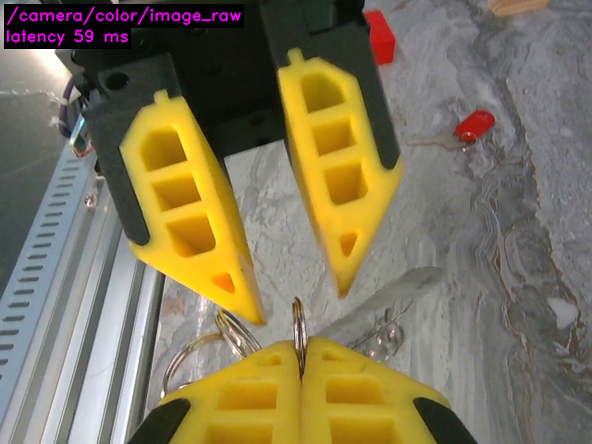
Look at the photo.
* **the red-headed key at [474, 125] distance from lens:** 13.3 in
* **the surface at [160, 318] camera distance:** 10.7 in
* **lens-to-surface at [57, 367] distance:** 10.3 in
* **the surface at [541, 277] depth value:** 10.4 in
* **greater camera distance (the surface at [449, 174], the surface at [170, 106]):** the surface at [449, 174]
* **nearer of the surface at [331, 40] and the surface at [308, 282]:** the surface at [331, 40]
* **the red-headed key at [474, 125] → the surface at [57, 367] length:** 15.8 in
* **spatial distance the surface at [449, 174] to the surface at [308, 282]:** 6.3 in
